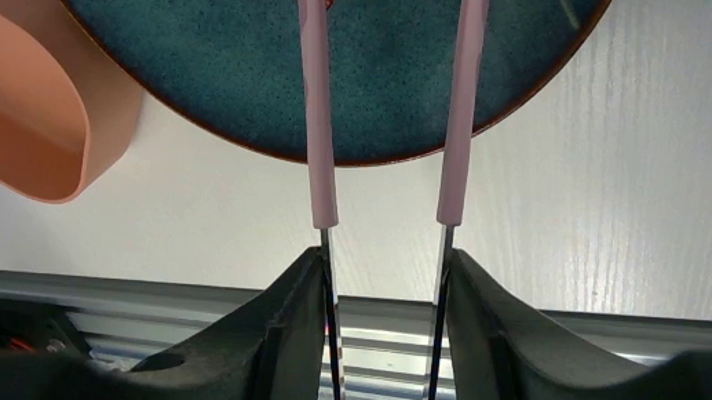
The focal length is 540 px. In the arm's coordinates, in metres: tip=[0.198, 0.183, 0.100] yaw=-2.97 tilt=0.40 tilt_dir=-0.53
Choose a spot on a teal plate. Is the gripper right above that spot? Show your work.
Teal plate: at (153, 20)
Where the gripper would land: (439, 149)
Offset right in the image ~ -0.118 m
Offset up in the image ~ 0.036 m
Image right, in the arm's axes = (cos(yaw), sin(yaw)) = (cos(-2.97), sin(-2.97)) = (-0.985, -0.171)
Image up, in the arm's axes = (-sin(yaw), cos(yaw)) = (0.171, -0.985)
Move = offset right * image right + offset up * image up = -0.118 * (-0.985, -0.171) + 0.036 * (0.171, -0.985) = (0.122, -0.015) m
Goal = tip + move = (0.198, 0.183) + (0.122, -0.015) = (0.320, 0.168) m
Distance to move = sqrt(0.122**2 + (-0.015)**2) = 0.123 m
Lined up (within 0.02 m)? 0.123 >= 0.02, so no
